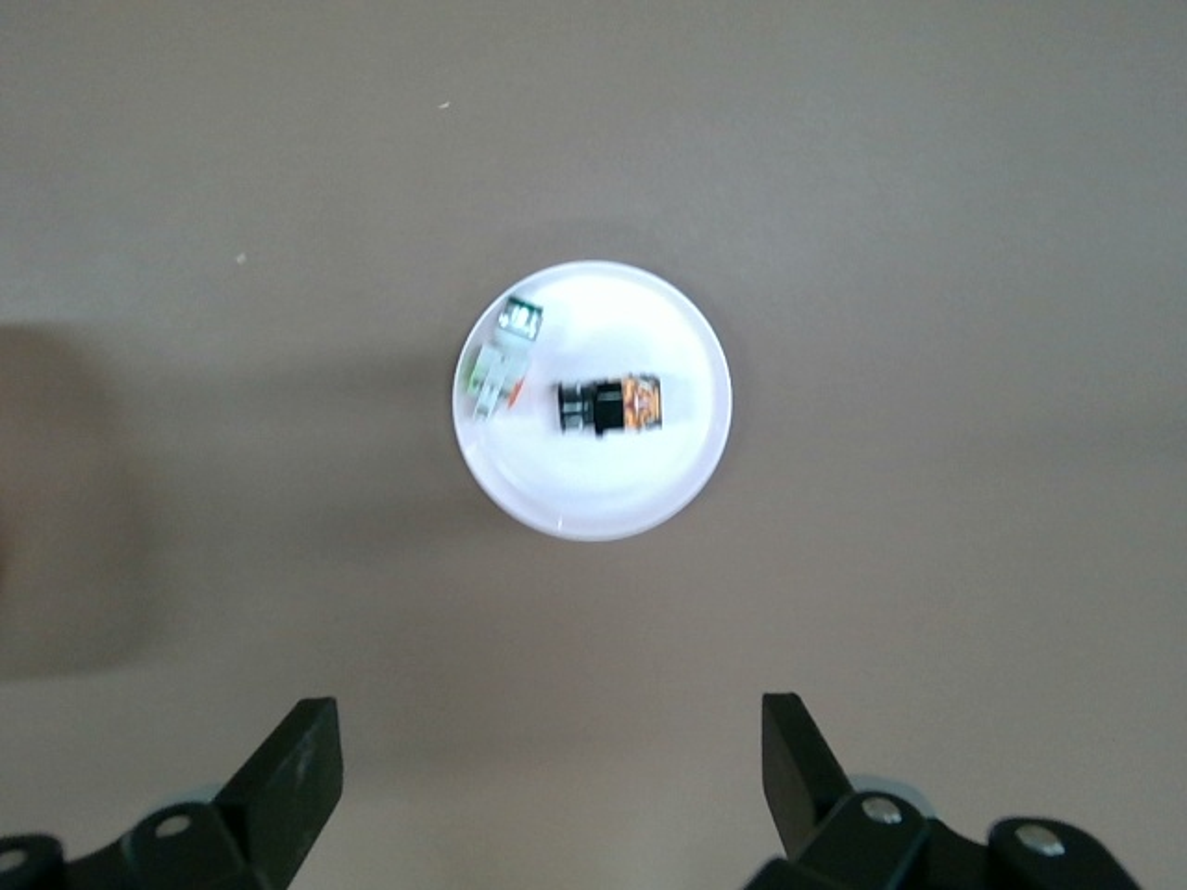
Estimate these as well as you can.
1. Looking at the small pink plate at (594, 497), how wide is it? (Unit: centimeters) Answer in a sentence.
The small pink plate at (594, 497) measures 18.8 centimeters across.
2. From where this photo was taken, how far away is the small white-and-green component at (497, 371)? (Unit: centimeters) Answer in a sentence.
Looking through the camera, the small white-and-green component at (497, 371) is about 45.5 centimeters away.
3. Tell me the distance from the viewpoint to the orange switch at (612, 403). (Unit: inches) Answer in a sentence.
Along the camera's viewing axis, the orange switch at (612, 403) is 18.5 inches out.
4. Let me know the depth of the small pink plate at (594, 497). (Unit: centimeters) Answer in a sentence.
The distance from the camera to the small pink plate at (594, 497) is 50.6 centimeters.
